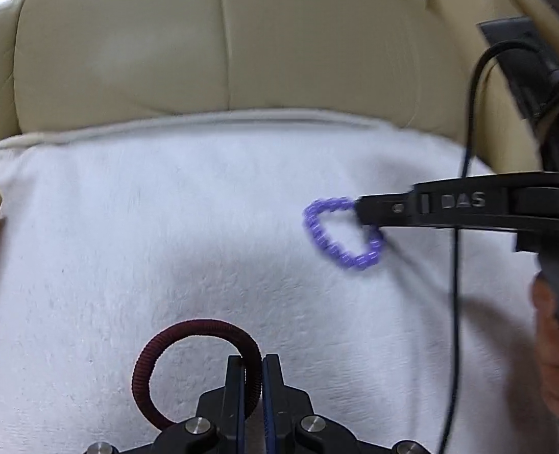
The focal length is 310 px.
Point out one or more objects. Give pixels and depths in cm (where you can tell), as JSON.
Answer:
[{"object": "maroon ring", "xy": [191, 373]}, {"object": "white towel", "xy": [146, 238], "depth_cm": 17.4}]

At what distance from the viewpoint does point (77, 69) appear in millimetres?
250

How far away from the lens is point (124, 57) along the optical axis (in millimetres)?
259

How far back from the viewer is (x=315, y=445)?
0.064 m

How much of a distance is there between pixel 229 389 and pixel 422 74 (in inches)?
19.26

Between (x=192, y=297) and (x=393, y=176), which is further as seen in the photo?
(x=393, y=176)

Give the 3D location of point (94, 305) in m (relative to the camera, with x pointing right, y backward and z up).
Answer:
(-0.094, -0.136, -0.037)

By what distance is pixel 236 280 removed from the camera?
6.42 inches

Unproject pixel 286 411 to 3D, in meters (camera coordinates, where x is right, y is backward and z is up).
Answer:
(0.003, -0.078, -0.052)

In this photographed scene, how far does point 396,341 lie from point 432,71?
1.474 feet

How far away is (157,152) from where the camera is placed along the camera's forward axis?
24.8cm

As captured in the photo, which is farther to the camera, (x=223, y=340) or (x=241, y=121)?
(x=241, y=121)

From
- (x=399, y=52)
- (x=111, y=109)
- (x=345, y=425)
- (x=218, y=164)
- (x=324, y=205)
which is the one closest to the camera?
(x=345, y=425)

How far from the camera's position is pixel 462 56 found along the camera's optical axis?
19.58 inches

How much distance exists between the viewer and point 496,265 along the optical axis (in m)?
0.232

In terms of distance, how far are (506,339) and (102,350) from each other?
260 millimetres

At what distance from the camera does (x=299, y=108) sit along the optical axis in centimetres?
34.3

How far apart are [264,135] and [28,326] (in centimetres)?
25.2
